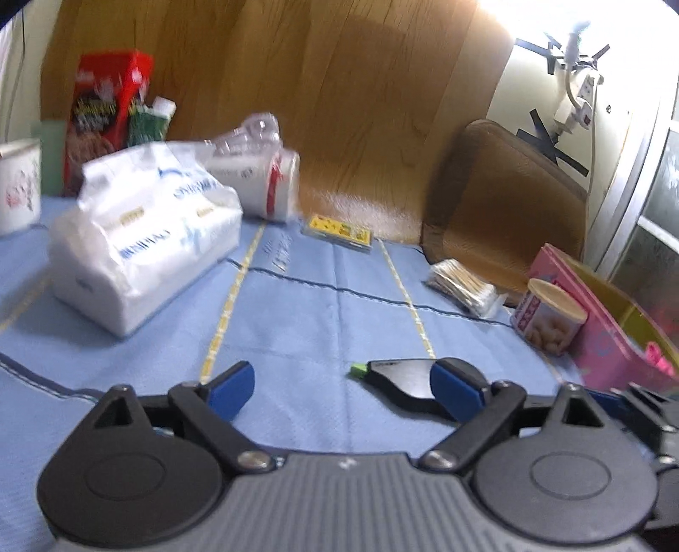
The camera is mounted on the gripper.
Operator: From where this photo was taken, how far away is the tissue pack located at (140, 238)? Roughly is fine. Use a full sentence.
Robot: In camera coordinates, the tissue pack located at (140, 238) has a depth of 16 cm.
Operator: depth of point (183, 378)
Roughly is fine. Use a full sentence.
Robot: The range from the camera to point (183, 378) is 15 cm.
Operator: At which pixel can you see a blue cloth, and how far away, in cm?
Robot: (297, 323), 22 cm
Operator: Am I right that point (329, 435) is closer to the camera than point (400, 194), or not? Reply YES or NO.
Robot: YES
